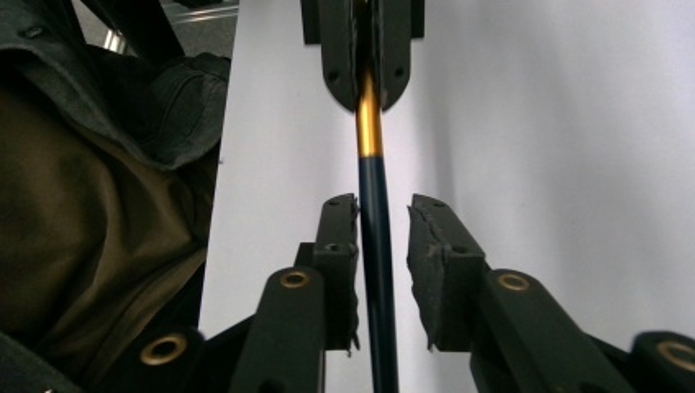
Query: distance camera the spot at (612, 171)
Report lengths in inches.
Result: Roughly 6.3 inches.
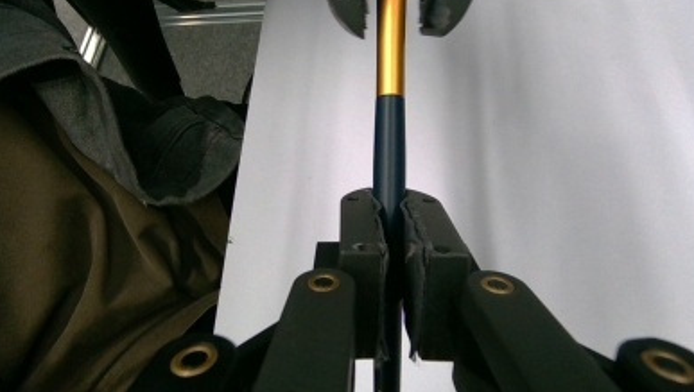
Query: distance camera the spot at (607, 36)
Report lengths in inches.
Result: Roughly 9.9 inches.
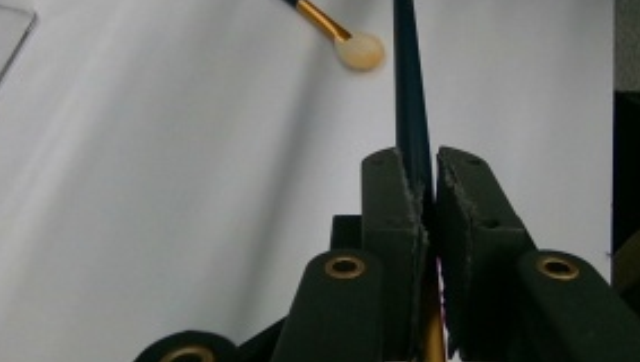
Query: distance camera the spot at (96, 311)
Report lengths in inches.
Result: Roughly 8.3 inches.
